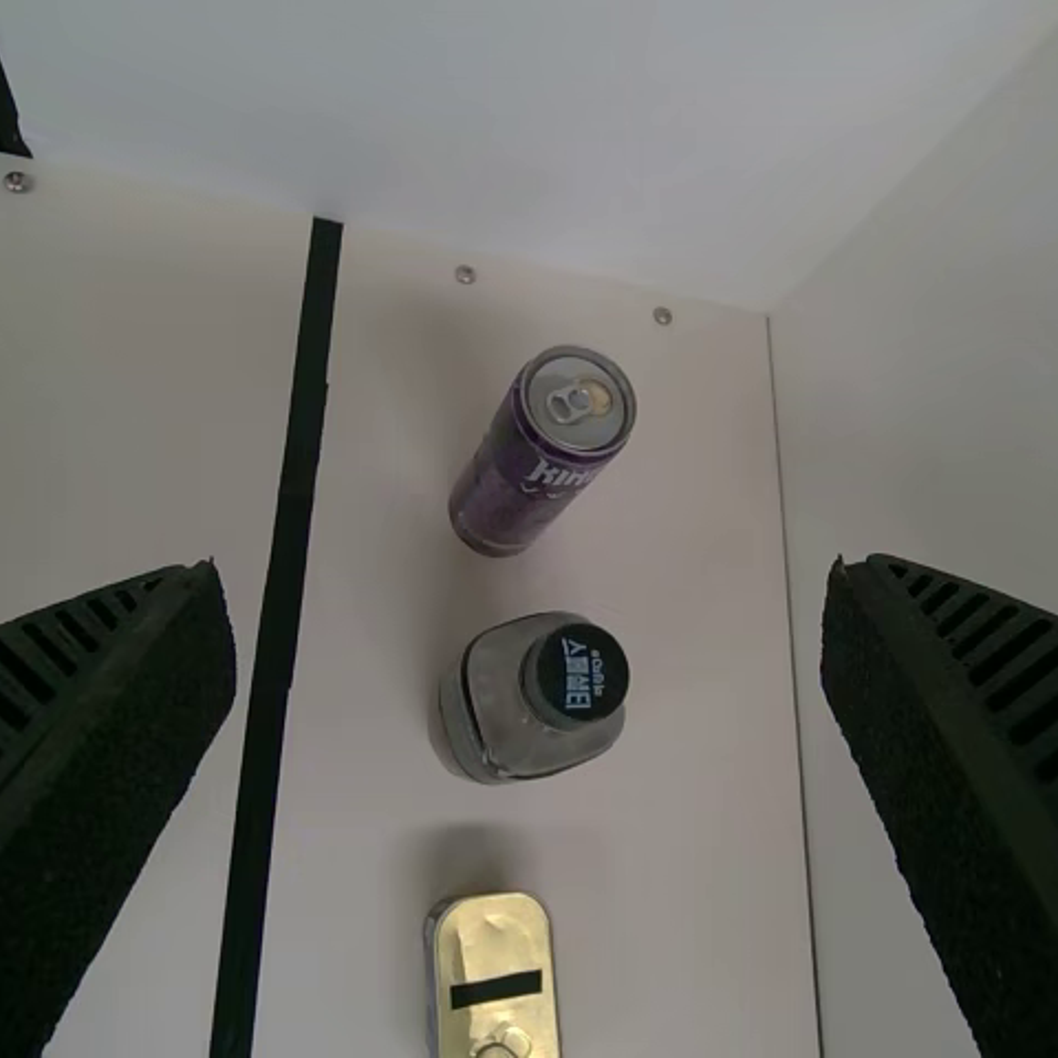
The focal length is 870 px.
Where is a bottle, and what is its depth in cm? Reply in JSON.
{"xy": [494, 724], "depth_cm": 35.1}
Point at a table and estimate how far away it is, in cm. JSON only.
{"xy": [666, 893], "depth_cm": 47.9}
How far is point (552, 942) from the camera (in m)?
0.449
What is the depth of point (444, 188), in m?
0.519
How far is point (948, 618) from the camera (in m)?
0.096
